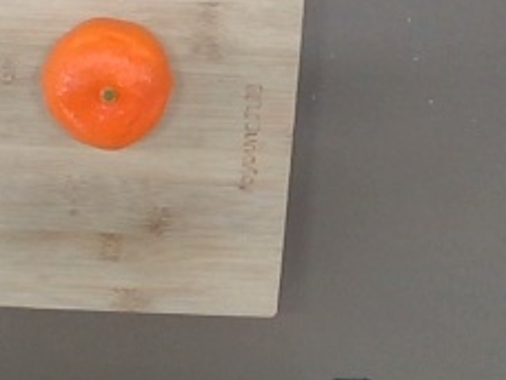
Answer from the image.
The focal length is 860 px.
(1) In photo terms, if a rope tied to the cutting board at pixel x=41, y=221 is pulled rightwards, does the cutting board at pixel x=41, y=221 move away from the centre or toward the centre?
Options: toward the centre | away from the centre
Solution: toward the centre
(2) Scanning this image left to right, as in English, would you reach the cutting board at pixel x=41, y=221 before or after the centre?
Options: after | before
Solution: before
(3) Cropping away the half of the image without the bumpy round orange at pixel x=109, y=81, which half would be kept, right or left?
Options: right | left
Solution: left
